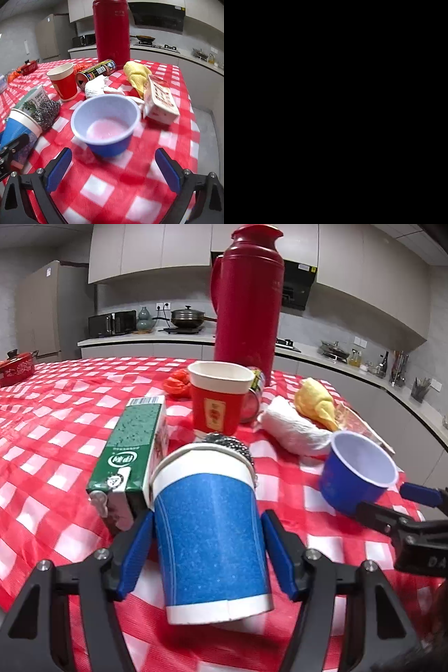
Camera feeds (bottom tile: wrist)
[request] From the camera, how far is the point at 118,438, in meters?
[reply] 0.139 meters
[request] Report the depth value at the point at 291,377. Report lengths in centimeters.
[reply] 52.7 centimeters
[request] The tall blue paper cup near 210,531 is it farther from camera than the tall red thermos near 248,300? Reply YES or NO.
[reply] NO
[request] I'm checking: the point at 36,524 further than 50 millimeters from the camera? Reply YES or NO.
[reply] YES
